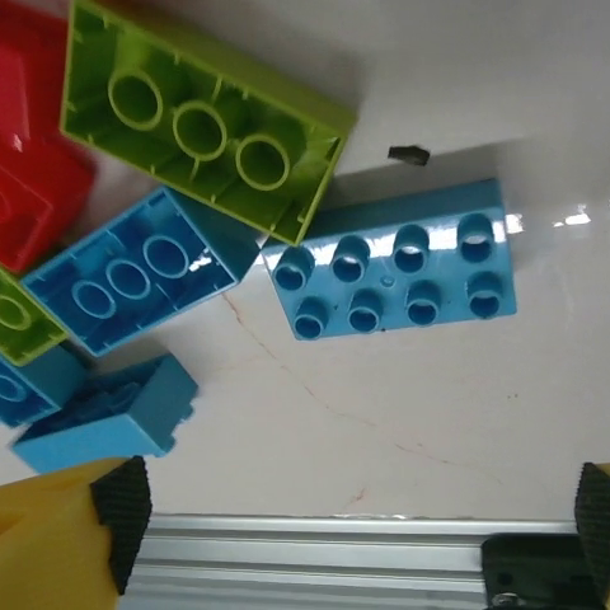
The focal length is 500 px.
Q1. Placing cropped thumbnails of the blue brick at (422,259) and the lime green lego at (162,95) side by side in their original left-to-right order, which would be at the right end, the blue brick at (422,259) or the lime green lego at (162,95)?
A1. the blue brick

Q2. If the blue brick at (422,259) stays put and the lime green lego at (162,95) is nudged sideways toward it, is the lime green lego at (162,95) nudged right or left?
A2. right

